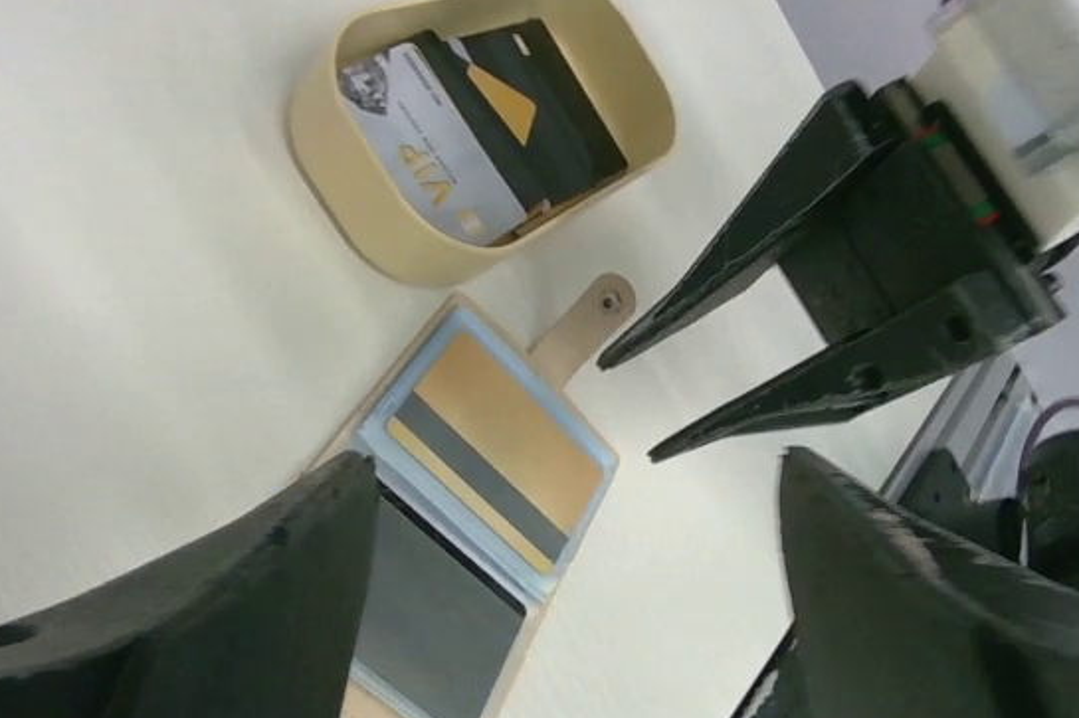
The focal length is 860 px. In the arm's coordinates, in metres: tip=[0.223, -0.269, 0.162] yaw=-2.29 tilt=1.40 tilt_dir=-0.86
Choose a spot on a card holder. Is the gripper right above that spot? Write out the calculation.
Card holder: at (493, 457)
Going straight down, the gripper lands at: (252, 605)
Error right in the image ≈ 0.077 m
Error up in the image ≈ 0.062 m
Image right, in the arm's axes = (cos(yaw), sin(yaw)) = (cos(-2.29), sin(-2.29)) = (-0.659, -0.752)
Image up, in the arm's axes = (-sin(yaw), cos(yaw)) = (0.752, -0.659)
Move = error right * image right + error up * image up = 0.077 * (-0.659, -0.752) + 0.062 * (0.752, -0.659) = (-0.004, -0.099) m
Target = tip + move = (0.223, -0.269) + (-0.004, -0.099) = (0.219, -0.368) m
Distance to move = sqrt((-0.004)^2 + (-0.099)^2) = 0.099 m
Lined up (within 0.02 m)? 0.099 >= 0.02, so no
